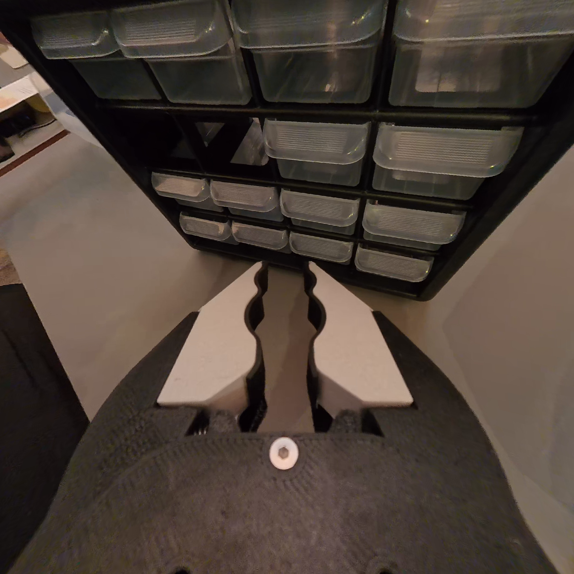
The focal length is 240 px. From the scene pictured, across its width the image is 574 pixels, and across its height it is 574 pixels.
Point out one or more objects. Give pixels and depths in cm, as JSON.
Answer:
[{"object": "black cabinet", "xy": [161, 198], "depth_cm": 22.4}]

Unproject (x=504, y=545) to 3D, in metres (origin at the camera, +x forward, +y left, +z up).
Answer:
(0.039, -0.035, -0.042)

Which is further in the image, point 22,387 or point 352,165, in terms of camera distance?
point 22,387

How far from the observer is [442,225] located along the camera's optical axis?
141 mm

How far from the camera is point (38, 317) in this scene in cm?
29.7

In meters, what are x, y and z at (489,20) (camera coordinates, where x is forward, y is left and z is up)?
(0.065, -0.055, 0.072)

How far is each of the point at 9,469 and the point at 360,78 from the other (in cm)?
39.8

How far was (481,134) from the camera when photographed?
9.9 centimetres

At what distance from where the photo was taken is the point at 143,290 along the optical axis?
0.938 feet

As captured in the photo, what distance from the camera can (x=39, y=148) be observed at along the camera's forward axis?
487mm

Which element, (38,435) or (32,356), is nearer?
(38,435)

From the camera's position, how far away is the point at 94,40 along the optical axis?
113 millimetres

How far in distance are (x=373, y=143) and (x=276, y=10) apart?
0.066 m

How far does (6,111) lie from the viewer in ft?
1.564

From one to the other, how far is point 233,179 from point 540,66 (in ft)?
0.519

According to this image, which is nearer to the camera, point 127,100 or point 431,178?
point 431,178

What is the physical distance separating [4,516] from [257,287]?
0.311m

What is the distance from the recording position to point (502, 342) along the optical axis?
200 mm
